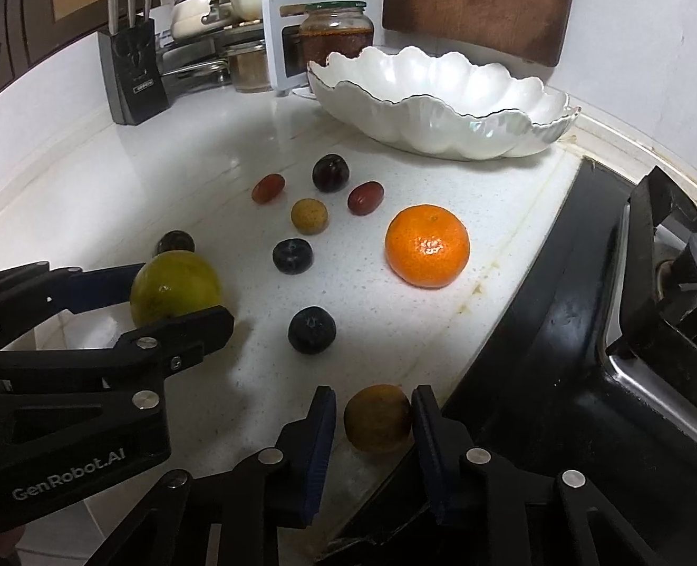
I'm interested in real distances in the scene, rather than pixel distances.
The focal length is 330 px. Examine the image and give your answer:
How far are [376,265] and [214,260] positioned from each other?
0.102 meters

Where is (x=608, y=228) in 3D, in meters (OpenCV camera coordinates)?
(0.211, -0.049, 0.201)

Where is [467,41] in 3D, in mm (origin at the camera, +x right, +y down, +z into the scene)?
(150, -328, 325)

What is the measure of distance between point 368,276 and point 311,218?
0.164ft

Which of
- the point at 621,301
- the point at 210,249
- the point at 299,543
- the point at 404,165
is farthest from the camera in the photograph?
the point at 404,165

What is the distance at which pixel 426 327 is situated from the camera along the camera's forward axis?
155mm

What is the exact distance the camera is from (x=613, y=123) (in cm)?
27.5

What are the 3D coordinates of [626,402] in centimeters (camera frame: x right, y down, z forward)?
(13.9, 5.8, 11.0)

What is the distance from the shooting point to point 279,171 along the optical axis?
0.263 m

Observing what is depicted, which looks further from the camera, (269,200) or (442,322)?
(269,200)

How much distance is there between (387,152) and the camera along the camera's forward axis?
278 mm

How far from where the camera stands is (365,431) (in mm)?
103

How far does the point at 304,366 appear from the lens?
0.144 metres

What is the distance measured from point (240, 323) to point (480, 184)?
208 mm

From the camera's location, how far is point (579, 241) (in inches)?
7.49

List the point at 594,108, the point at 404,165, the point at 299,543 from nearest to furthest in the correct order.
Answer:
1. the point at 299,543
2. the point at 404,165
3. the point at 594,108

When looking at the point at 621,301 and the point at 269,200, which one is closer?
the point at 621,301

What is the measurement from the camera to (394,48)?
1.423 ft

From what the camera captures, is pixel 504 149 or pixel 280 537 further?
pixel 504 149

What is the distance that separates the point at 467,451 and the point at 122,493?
0.151 m

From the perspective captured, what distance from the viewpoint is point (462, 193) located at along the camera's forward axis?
9.09 inches

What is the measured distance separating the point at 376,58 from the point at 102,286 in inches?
15.99

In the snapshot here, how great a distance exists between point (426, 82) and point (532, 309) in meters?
0.360
